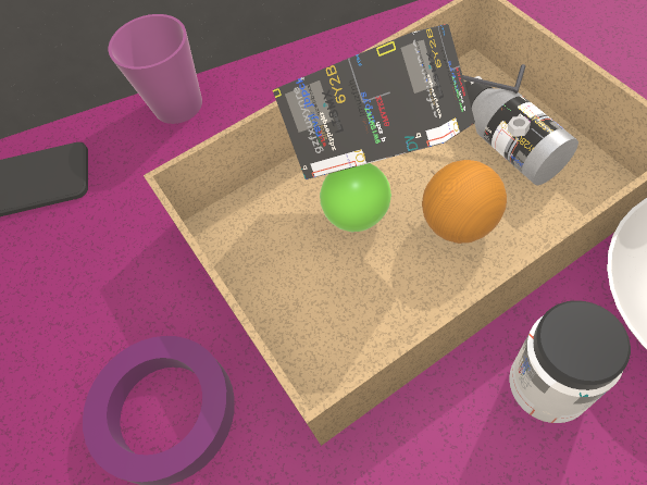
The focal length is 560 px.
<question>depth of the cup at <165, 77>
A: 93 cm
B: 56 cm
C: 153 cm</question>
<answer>B</answer>
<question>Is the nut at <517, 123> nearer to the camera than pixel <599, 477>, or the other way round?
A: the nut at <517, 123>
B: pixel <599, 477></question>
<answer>B</answer>
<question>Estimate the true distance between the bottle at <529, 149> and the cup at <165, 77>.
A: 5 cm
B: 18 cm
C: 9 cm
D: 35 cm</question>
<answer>D</answer>
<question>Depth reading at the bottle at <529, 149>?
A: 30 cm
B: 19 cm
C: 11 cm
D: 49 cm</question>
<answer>D</answer>
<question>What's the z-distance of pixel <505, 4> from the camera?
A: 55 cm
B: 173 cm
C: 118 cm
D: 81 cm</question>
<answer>A</answer>
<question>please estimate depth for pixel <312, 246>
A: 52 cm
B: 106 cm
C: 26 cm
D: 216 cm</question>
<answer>A</answer>
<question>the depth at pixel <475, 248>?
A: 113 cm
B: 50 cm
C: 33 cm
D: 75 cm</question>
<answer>B</answer>
